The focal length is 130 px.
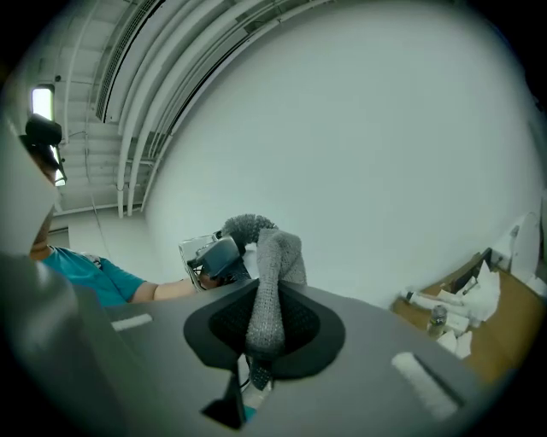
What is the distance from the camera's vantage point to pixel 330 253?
555mm

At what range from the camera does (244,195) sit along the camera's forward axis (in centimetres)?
73.6

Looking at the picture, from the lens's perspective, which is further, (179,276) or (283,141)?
(179,276)

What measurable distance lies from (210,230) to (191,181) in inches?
18.32

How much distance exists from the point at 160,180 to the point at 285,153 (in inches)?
64.65

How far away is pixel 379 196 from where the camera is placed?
42.9 cm

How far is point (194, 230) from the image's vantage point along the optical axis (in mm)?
1045

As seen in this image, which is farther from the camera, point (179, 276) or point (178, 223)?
point (179, 276)

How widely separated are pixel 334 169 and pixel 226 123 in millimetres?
754

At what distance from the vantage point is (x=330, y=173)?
0.511 metres

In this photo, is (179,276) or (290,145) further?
(179,276)

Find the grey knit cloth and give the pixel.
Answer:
[271, 256]

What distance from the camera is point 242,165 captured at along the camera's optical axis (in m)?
0.718

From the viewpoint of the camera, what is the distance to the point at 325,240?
55.8 cm

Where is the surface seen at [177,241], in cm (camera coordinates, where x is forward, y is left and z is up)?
(125.3, 105.9, -30.0)

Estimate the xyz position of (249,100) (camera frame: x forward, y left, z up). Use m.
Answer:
(0.634, 0.133, 0.708)

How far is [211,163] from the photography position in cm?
83.9

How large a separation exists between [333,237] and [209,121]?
1145 millimetres
